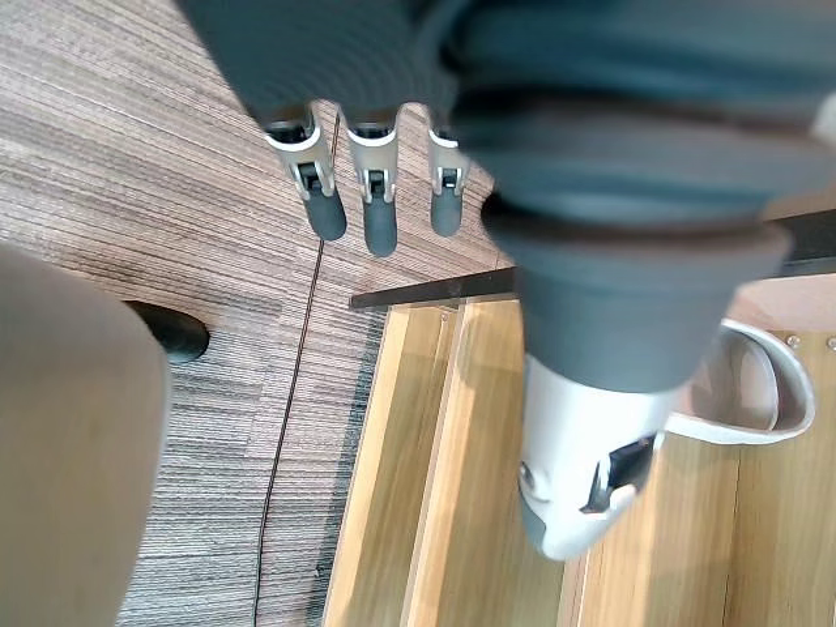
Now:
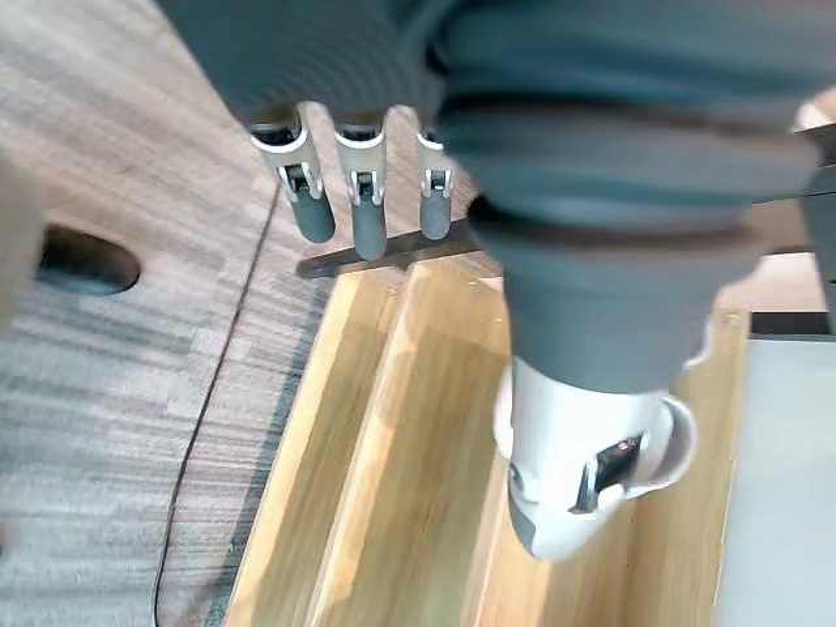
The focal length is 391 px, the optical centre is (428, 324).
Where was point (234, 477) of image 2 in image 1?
[313, 508]
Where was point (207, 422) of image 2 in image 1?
[283, 460]
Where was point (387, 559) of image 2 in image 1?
[465, 605]
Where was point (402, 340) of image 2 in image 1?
[460, 386]
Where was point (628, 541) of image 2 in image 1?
[723, 589]
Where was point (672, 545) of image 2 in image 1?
[772, 592]
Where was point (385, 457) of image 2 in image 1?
[454, 506]
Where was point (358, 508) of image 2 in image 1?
[432, 559]
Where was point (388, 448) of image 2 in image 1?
[456, 497]
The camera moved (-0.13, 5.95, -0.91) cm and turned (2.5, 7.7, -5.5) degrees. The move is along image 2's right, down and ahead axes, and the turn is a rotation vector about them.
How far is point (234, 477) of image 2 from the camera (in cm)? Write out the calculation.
Same point in image 1: (313, 508)
Lens distortion: small
With the camera's turn undone = (313, 508) rotated by (-2.5, -7.7, 5.5) degrees = (230, 525)
Shift in y = 525 − 477 = 48 px
Pixels from centre = 525 − 324 = 201 px
Depth = (focal length × move down − pixels from centre × move ahead) / shift = (391 × 5.95 − 201 × (-0.91)) / 48 = (2326.45 − (-182.91)) / 48 = 2509.36 / 48 = 52.3 cm
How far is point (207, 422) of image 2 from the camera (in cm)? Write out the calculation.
Same point in image 1: (283, 460)
Lens distortion: small
With the camera's turn undone = (283, 460) rotated by (-2.5, -7.7, 5.5) degrees = (202, 471)
Shift in y = 471 − 422 = 49 px
Pixels from centre = 471 − 324 = 147 px
Depth = (focal length × move down − pixels from centre × move ahead) / shift = (391 × 5.95 − 147 × (-0.91)) / 49 = (2326.45 − (-133.77)) / 49 = 2460.22 / 49 = 50.2 cm
